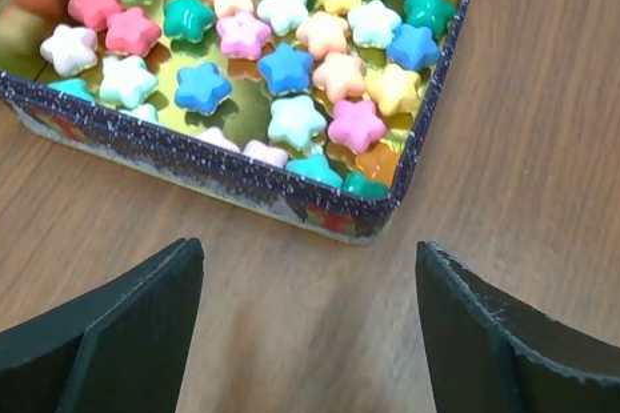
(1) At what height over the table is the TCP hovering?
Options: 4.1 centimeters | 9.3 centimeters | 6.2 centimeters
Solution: 6.2 centimeters
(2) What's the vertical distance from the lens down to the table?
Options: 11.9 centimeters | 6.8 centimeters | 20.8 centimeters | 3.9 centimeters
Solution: 20.8 centimeters
